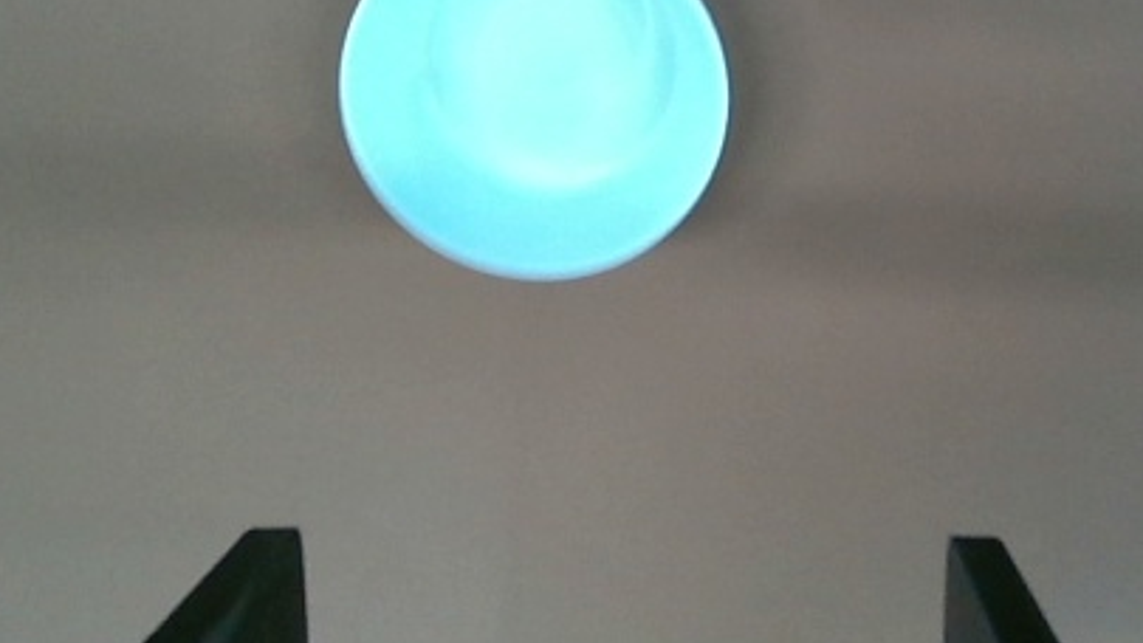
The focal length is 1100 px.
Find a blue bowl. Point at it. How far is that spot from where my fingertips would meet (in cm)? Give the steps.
Where the fingertips would meet: pixel (635, 559), depth ≈ 16.4 cm
Blue bowl: pixel (537, 88), depth ≈ 37.9 cm
Forward = object depth − fingertip depth = 37.9 − 16.4 = 21.5 cm
Right of the fingertips ≈ -4.8 cm
Down from the fingertips ≈ -8.5 cm
Total distance = √(forward² + right² + down²) = √(21.5² + (-4.8)² + (-8.5)²) = 23.6 cm
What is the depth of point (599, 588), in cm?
44.9
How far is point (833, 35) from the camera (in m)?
0.38
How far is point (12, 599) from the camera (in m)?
0.45
